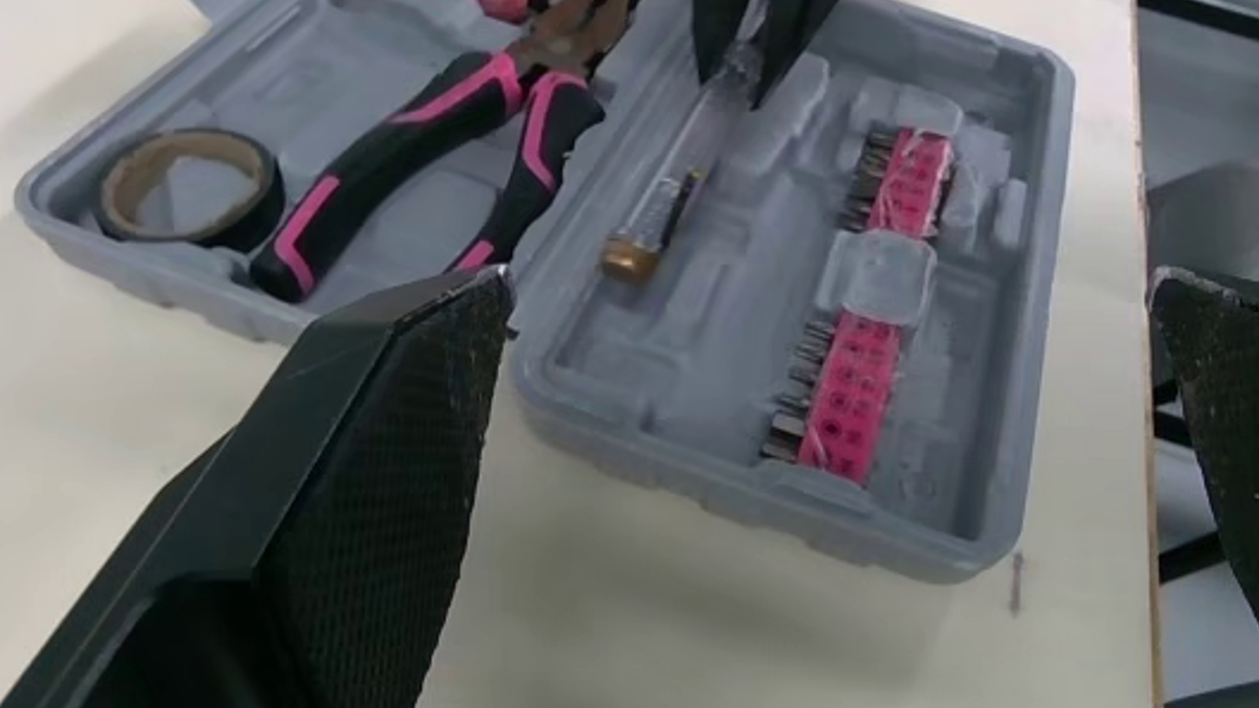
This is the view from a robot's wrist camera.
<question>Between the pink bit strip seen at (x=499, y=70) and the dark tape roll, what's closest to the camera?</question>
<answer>the dark tape roll</answer>
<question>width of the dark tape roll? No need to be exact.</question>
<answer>42 mm</answer>
